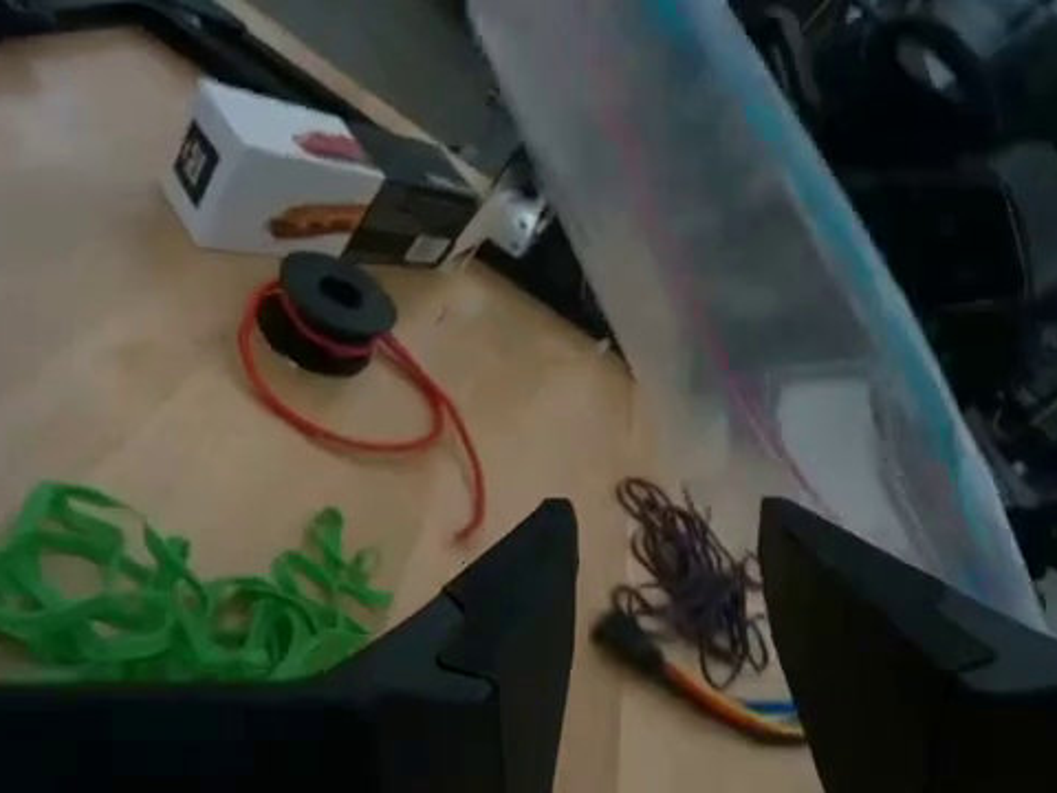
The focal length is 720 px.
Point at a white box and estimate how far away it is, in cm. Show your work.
Location: (265, 199)
Opposite edges: (251, 253), (294, 105)
Size in the image = sqrt((294 - 251)^2 + (253 - 105)^2) = 154 px
Physical size: about 9.0 cm
Depth = focal length * physical size / size in the image = 720 * 9.0 / 154 = 42.1 cm
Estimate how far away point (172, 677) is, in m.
0.234
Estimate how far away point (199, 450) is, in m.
0.310
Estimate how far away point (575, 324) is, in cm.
63.7
